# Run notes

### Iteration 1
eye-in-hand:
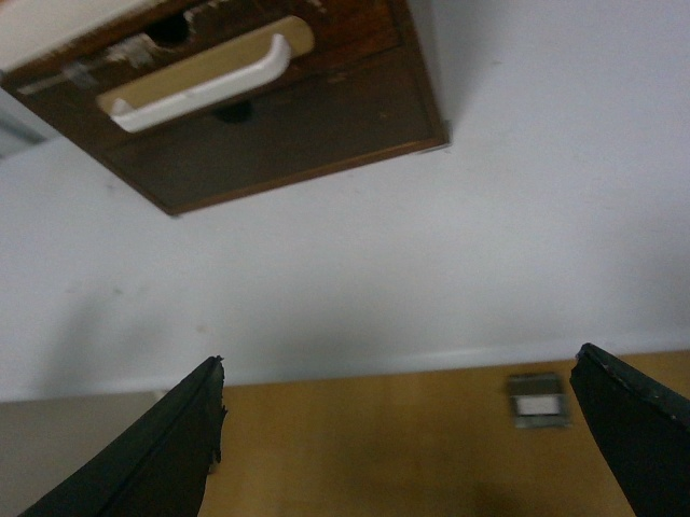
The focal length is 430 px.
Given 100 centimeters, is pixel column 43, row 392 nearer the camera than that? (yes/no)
yes

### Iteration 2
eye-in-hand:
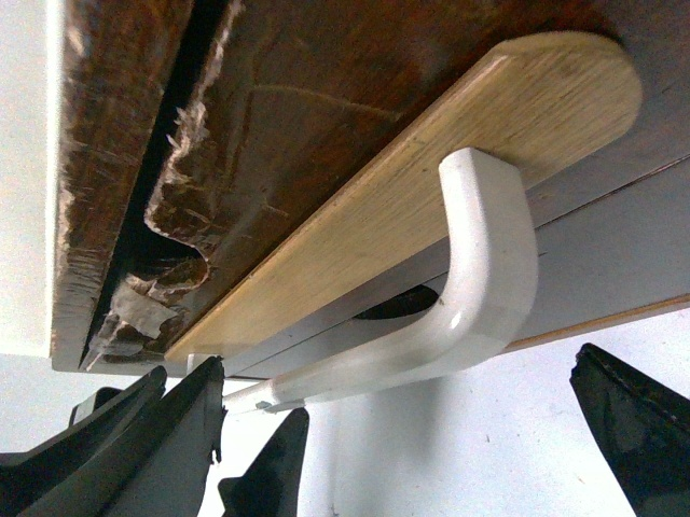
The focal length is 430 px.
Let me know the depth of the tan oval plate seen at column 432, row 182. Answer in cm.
7.0 centimeters
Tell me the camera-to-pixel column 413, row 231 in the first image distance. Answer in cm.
39.7 centimeters
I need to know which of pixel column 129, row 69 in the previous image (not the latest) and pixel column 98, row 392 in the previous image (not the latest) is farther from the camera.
pixel column 98, row 392 in the previous image (not the latest)
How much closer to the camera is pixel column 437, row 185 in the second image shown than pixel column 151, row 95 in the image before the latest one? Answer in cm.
27.3 centimeters
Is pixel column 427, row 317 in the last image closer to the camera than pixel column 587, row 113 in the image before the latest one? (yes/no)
yes
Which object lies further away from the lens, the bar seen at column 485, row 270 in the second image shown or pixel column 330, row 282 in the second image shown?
pixel column 330, row 282 in the second image shown
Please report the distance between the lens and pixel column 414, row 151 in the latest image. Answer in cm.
6.4 centimeters
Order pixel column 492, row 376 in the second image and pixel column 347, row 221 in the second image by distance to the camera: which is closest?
pixel column 347, row 221 in the second image
